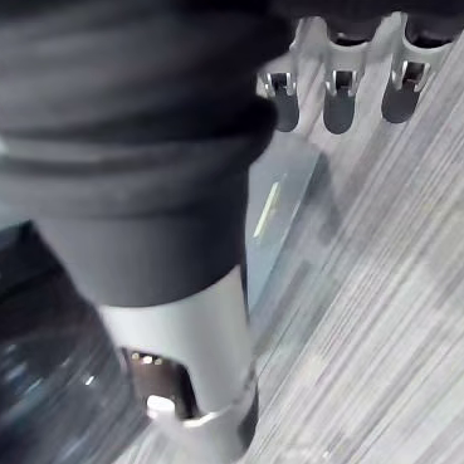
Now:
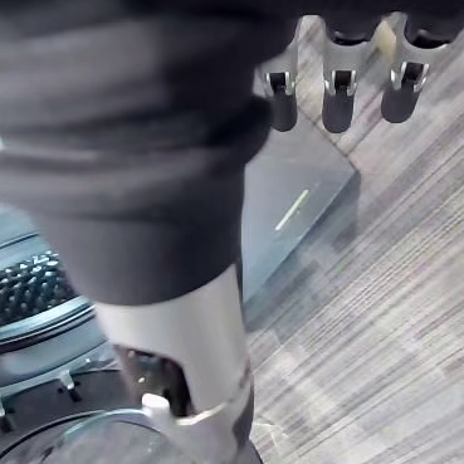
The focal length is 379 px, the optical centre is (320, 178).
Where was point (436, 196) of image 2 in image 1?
[415, 152]
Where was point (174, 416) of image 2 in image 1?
on the gripper
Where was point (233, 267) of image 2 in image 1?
on the gripper
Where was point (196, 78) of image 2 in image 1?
on the gripper
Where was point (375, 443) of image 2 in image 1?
[424, 433]
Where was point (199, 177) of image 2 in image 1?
on the gripper
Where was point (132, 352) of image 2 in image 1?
on the gripper
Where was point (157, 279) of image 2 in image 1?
on the gripper
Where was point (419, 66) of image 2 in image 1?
on the gripper
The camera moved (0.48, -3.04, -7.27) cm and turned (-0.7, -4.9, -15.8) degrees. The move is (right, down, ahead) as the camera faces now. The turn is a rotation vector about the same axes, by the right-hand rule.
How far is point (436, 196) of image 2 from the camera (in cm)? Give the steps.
Same point in image 1: (415, 152)
Lens distortion: small
With the camera's turn undone = (415, 152) rotated by (0.7, 4.9, 15.8) degrees = (454, 179)
Disparity in x = 454 - 436 = 18 px
Pixels from centre = 454 - 320 = 134 px
Depth = (focal length * move right - pixels from centre * move ahead) / disparity = (379 * 0.48 - 134 * (-7.27)) / 18 = (181.92 - (-974.18)) / 18 = 1156.1 / 18 = 64.2 cm
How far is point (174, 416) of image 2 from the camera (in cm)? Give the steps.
Same point in image 1: it moves with the camera, so can't triangulate
Depth by eye: about 7.5 cm
